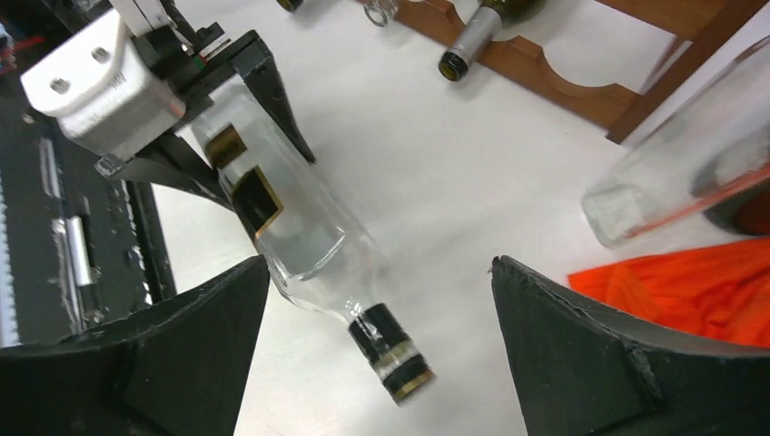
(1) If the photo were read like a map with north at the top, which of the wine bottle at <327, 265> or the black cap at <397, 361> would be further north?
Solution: The wine bottle
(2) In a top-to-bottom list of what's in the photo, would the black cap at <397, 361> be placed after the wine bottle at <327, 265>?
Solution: Yes
